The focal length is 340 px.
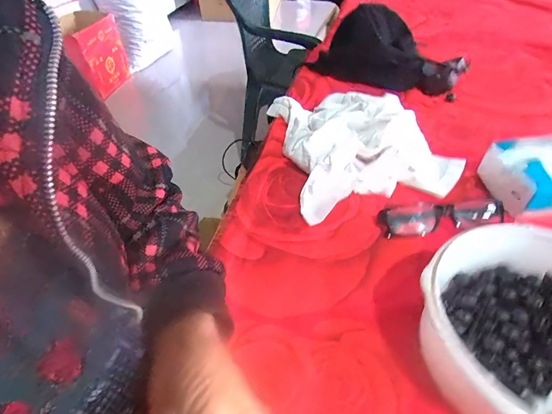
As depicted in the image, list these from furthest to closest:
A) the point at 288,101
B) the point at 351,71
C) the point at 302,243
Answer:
the point at 351,71 > the point at 288,101 > the point at 302,243

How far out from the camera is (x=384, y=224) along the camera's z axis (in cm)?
38.8

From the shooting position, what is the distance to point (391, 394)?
268 millimetres

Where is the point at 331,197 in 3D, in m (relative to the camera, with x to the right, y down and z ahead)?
(0.065, -0.011, 0.400)

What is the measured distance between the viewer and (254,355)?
28.6 cm

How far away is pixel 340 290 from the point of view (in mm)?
339

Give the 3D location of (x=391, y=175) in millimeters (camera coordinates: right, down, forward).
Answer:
(138, -38, 408)

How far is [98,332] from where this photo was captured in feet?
0.671

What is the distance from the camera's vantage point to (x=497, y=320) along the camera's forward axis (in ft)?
0.929

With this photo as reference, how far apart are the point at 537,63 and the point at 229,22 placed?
6.709ft

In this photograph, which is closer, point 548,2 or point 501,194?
point 501,194

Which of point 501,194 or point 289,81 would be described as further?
point 289,81

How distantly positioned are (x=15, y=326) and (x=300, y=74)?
644 millimetres

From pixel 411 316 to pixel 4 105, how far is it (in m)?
0.325

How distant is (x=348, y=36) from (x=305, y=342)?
615 mm

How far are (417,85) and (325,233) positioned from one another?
0.418m

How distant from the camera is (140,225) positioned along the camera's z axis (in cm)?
30.1

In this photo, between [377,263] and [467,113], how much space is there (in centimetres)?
38.5

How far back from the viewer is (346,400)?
0.264 metres

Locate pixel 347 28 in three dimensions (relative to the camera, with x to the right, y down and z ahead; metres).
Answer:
(0.142, -0.356, 0.676)

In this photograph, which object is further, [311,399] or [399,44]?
[399,44]

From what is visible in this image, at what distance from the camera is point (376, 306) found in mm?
324

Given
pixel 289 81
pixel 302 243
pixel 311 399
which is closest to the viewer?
pixel 311 399
